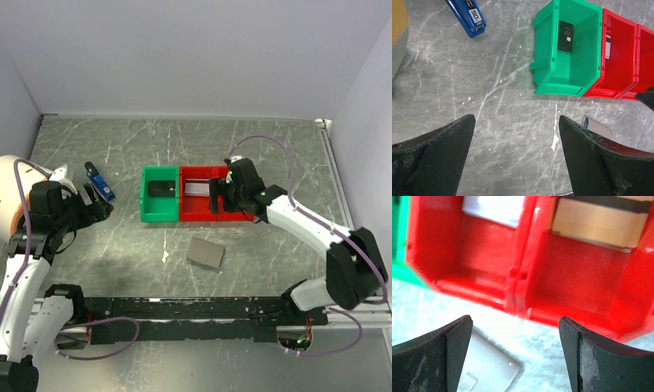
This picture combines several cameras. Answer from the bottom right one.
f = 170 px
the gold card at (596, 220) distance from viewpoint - 19.0 cm
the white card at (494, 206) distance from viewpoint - 20.2 cm
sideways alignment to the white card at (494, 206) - left: 3.0 cm
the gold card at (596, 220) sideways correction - right: 8.7 cm
